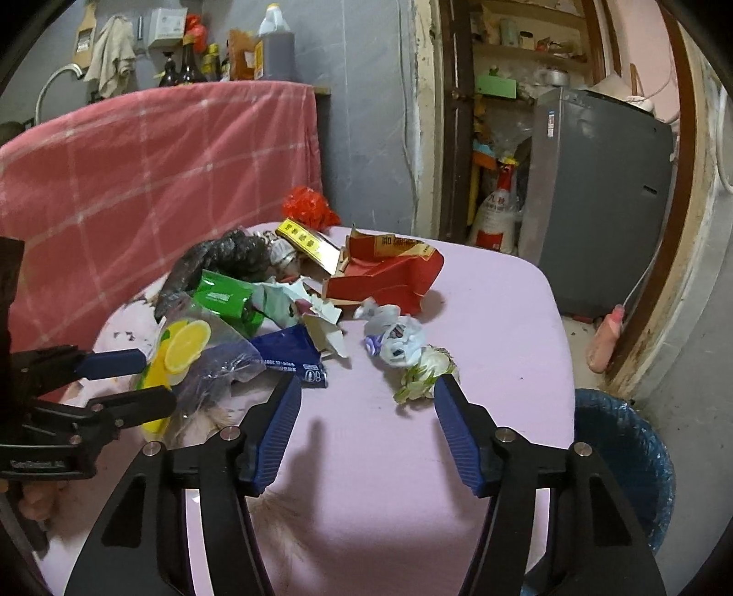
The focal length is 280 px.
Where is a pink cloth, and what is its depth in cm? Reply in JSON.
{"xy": [149, 143], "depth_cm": 23.4}
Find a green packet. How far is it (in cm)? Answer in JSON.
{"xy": [222, 295], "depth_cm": 18.1}
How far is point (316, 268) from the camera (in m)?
0.292
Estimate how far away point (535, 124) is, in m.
0.862
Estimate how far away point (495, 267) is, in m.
0.288
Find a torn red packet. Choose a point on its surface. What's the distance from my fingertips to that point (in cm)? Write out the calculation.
Where the fingertips would meet: at (365, 383), depth: about 12.9 cm
Torn red packet: at (388, 267), depth: about 19.9 cm
Ahead = object depth - fingertip depth = 19.9 - 12.9 = 7.0 cm
Right of the fingertips: about 1.6 cm
Down from the fingertips: about -6.3 cm
Total distance = sqrt(ahead^2 + right^2 + down^2) = sqrt(7.0^2 + 1.6^2 + (-6.3)^2) = 9.6 cm
